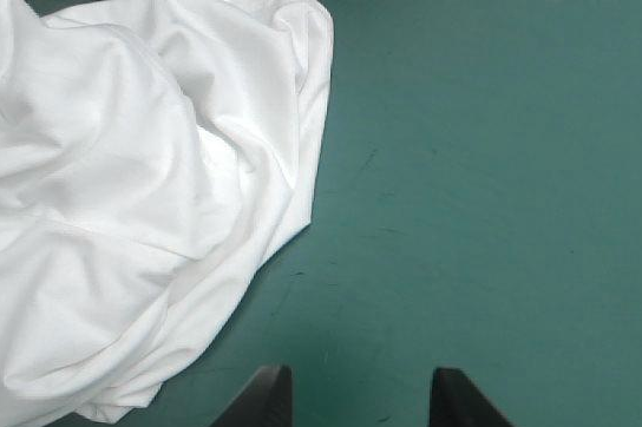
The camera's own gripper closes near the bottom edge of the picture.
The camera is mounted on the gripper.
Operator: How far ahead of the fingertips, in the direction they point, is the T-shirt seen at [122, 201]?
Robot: Roughly 16.8 centimetres.
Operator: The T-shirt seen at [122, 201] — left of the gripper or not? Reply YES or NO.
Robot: YES.
